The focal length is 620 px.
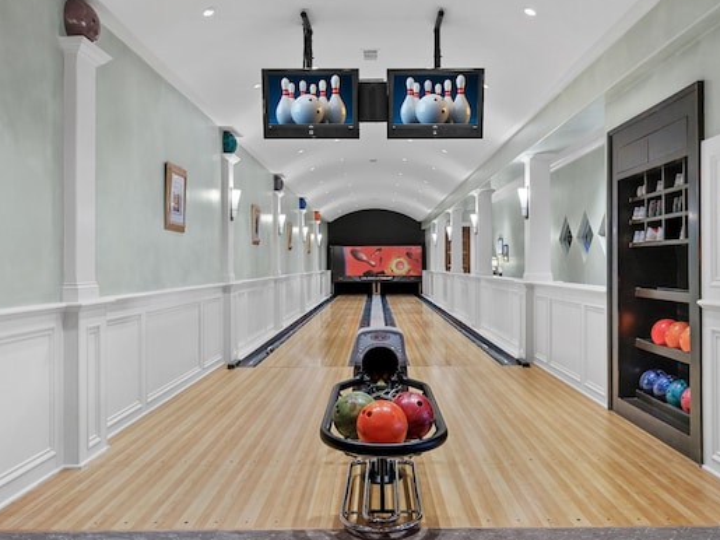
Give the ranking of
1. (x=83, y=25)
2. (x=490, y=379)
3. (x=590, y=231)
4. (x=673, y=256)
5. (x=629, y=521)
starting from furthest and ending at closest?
1. (x=590, y=231)
2. (x=490, y=379)
3. (x=673, y=256)
4. (x=83, y=25)
5. (x=629, y=521)

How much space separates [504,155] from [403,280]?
16.1 m

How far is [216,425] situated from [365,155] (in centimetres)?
836

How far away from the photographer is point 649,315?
5190mm

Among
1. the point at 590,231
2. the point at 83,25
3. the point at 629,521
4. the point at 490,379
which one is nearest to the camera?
the point at 629,521

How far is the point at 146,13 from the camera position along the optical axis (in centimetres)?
472

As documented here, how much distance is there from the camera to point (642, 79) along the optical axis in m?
4.77

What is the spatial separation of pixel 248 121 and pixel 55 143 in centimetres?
412

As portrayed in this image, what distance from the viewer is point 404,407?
294 cm

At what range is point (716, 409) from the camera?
3794 mm

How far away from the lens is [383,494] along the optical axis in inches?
125

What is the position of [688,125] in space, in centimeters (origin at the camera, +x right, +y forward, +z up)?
(218, 404, 96)

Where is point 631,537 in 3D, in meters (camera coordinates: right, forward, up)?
(1.32, 2.98, -1.30)

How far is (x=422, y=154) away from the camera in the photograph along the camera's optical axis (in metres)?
11.9

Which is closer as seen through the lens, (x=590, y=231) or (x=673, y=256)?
(x=673, y=256)

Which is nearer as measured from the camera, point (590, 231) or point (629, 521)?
point (629, 521)

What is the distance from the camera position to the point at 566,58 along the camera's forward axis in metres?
5.68

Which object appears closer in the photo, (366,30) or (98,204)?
(98,204)

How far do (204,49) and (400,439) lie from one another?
4.38 metres

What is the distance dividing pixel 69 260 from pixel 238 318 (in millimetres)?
4632

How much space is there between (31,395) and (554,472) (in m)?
3.25

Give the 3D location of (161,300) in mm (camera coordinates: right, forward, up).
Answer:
(-1835, 5819, -278)

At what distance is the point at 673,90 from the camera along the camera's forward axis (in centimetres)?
431
